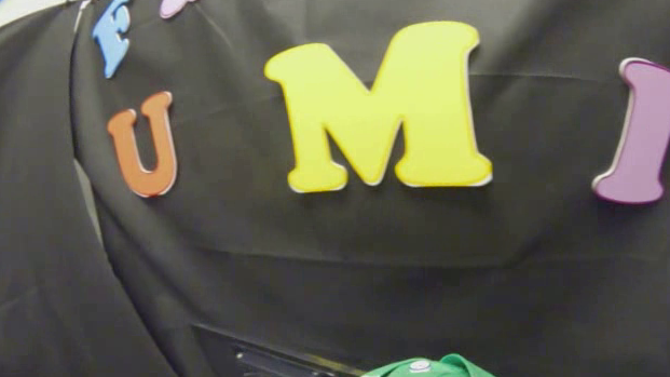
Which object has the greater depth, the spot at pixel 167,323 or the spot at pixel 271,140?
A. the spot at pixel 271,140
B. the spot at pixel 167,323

B. the spot at pixel 167,323

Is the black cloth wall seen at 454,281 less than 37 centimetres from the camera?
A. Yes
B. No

B. No

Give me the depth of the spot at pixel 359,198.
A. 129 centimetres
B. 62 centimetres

B. 62 centimetres

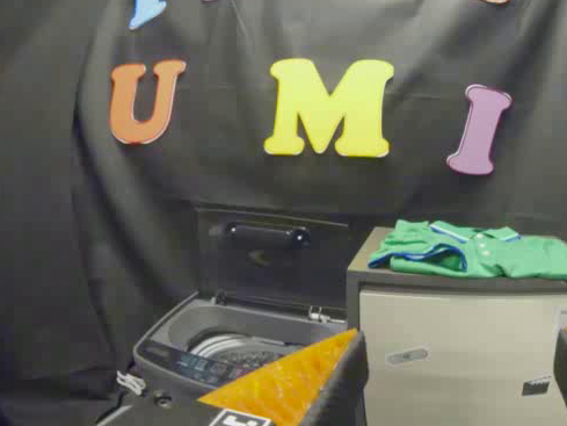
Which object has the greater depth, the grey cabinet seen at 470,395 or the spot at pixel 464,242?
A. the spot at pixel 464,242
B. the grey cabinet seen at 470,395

A. the spot at pixel 464,242

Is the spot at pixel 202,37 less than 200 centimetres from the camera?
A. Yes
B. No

A. Yes

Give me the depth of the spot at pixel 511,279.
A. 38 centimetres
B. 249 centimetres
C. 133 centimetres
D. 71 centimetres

A. 38 centimetres

